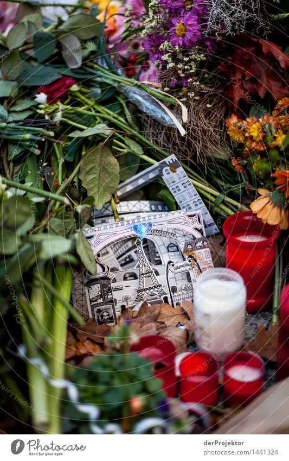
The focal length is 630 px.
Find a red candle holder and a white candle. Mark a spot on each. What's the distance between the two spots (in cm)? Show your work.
Red candle holder: at (252, 256), depth ≈ 75.7 cm
White candle: at (219, 311), depth ≈ 67.7 cm
Offset in the image plane ≈ 7.5 cm
Depth offset = 75.7 - 67.7 = 8.0 cm
Straight-line distance = sqrt(offset in the image plane^2 + depth offset^2) = sqrt(7.5^2 + 8.0^2) = 11.0 cm
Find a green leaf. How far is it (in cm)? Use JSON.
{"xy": [100, 174], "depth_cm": 83.1}
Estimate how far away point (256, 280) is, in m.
0.770
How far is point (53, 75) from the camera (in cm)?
91.4
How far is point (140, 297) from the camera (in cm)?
78.4
